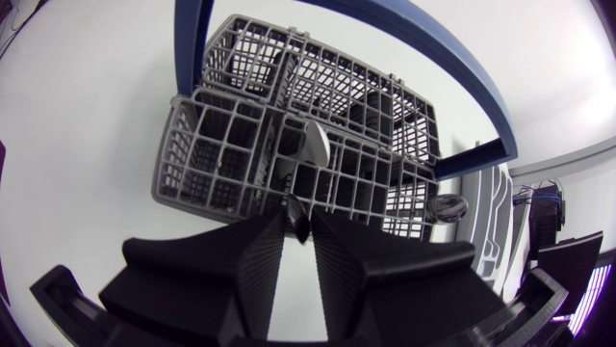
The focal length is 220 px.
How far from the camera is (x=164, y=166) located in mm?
106

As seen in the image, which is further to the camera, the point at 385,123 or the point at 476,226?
the point at 476,226

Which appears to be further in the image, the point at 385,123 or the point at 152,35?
the point at 152,35

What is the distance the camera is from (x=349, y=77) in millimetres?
163

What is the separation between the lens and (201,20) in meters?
0.07

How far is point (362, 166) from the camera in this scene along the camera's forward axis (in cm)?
15.3

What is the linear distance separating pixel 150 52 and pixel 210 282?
0.32m

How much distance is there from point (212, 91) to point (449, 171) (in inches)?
7.62

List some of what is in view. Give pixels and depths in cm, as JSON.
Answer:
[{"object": "spoon", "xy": [315, 146], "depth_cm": 12.1}]

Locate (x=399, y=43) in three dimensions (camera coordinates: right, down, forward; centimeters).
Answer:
(22.6, -25.3, 40.3)

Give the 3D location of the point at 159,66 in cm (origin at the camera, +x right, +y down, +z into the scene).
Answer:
(-18.4, -12.0, 22.6)

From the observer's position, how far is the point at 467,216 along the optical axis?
1.067ft

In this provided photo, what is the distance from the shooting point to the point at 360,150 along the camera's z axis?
147 millimetres

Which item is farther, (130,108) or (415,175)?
(130,108)

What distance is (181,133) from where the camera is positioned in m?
0.11

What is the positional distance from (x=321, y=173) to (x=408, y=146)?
0.09m

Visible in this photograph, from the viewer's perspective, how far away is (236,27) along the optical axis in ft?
0.48

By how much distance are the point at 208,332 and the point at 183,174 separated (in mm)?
97
